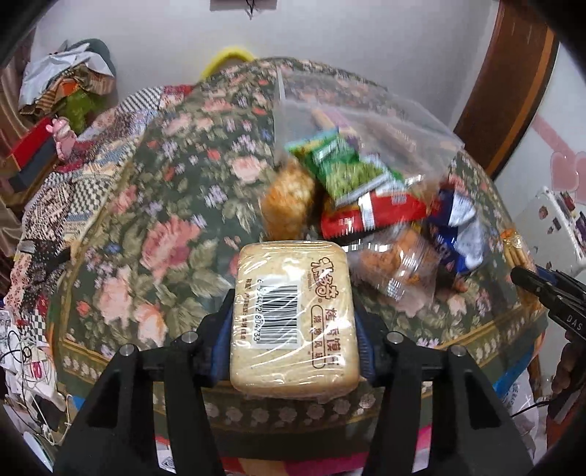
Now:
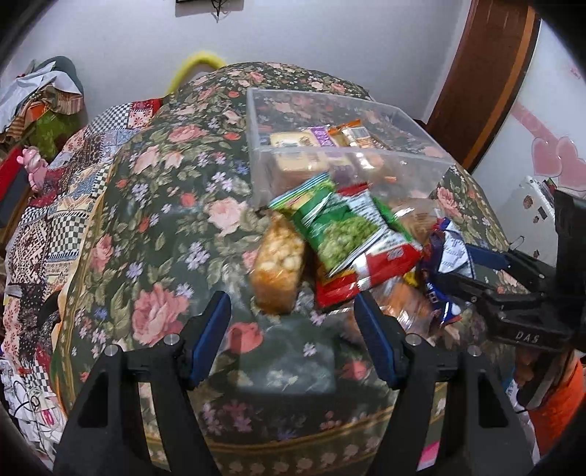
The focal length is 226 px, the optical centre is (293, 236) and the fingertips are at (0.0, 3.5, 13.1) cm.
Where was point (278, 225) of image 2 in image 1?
[293, 167]
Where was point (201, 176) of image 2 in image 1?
[228, 138]
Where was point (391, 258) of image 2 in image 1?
[395, 203]
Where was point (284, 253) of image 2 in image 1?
[295, 186]
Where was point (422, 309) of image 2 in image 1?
[429, 253]
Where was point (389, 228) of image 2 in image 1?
[393, 177]
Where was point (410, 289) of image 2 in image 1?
[417, 235]
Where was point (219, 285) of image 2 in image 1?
[232, 219]
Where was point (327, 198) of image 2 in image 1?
[336, 143]
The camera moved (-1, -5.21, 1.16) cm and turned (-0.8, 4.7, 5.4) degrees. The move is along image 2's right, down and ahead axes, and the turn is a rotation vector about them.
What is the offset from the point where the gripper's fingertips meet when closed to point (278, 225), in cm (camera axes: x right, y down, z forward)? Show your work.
Same point in image 1: (293, 167)
Lens distortion: small
Without the rotation = (293, 167) rotated by (0.8, -4.7, -5.4) degrees = (268, 164)
Parallax in y = 164 - 225 = -61 px
Pixels from centre = 164 - 236 = -72 px
Depth = (focal length × move down - pixels from centre × move ahead) / parallax = (226 × (-5.21) - (-72) × 1.16) / (-61) = (-1177.46 - (-83.52)) / (-61) = -1093.94 / (-61) = 17.9 cm
Right of the camera = (x - centre x) × depth / focal length = (278 - 293) × 17.9 / 226 = -1.2 cm
Down from the camera = (y - centre y) × depth / focal length = (225 - 236) × 17.9 / 226 = -0.9 cm
From the fingertips = (right, down, depth) - fingertips = (-1.2, -0.9, 17.9) - (0.0, 3.5, 13.1) = (-1.2, -4.4, 4.8) cm
Between the fingers? no
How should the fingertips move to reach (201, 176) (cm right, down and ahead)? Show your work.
Same point in image 1: (228, 138)
Lens distortion: too large to triangulate
Depth ≈ 24.5 cm
Right of the camera ≈ -10.9 cm
Down from the camera ≈ -7.2 cm
From the fingertips = (right, down, depth) - fingertips = (-10.9, -7.2, 24.5) - (0.0, 3.5, 13.1) = (-10.9, -10.7, 11.4) cm
Between the fingers? no
